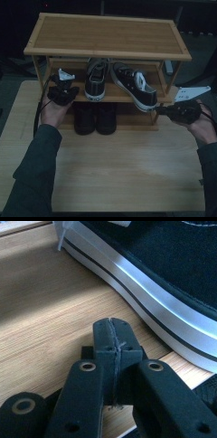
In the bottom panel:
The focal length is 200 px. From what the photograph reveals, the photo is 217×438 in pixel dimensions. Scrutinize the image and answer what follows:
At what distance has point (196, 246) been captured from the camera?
87 mm

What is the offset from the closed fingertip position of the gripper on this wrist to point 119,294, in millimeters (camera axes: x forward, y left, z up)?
(29, -8, 33)

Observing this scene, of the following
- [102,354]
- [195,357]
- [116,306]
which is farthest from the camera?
[116,306]

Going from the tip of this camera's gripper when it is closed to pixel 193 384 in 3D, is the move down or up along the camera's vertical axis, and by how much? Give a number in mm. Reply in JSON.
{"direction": "down", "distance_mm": 20}

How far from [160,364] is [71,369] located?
1.27 inches

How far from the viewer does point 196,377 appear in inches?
4.10

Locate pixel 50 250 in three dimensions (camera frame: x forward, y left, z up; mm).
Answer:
(175, 54, 72)

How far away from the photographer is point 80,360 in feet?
0.240

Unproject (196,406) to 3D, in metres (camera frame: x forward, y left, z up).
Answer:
(0.054, -0.023, -0.020)

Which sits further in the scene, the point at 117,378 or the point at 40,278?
the point at 40,278

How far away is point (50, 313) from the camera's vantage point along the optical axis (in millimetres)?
129

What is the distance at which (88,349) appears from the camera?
0.092 metres

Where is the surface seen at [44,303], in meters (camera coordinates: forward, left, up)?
(0.135, 0.045, 0.018)

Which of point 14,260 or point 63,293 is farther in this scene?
point 14,260

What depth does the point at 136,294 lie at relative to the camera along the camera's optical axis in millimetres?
118

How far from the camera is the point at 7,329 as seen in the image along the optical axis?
12.0cm

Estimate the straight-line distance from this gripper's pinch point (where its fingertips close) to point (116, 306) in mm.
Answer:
33

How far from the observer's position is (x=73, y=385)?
0.061m

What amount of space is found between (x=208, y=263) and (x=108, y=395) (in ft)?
0.223

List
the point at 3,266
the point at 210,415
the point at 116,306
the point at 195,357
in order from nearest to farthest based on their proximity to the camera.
the point at 210,415 → the point at 195,357 → the point at 116,306 → the point at 3,266

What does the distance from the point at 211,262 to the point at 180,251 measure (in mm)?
15

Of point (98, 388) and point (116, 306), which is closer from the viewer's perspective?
point (98, 388)

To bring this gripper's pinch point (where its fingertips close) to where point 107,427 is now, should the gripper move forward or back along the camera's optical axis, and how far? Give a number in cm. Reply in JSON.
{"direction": "back", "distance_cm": 3.1}

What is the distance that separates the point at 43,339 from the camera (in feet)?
0.381

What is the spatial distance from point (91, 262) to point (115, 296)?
1.26 inches

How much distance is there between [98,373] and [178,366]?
2.24 inches

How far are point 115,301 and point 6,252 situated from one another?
0.378 feet
